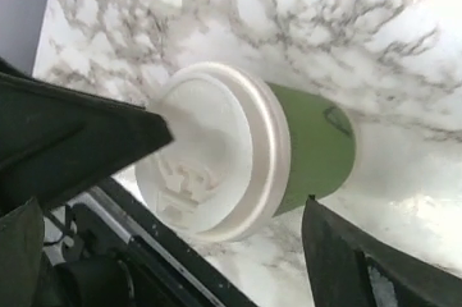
Q1. how far sideways is the white lid at pixel (215, 184) from the tool tip
A1. Approximately 1.8 cm to the right.

Q2. tcp to the white lid at pixel (215, 184) along the approach axis, how far
A2. About 5.8 cm.

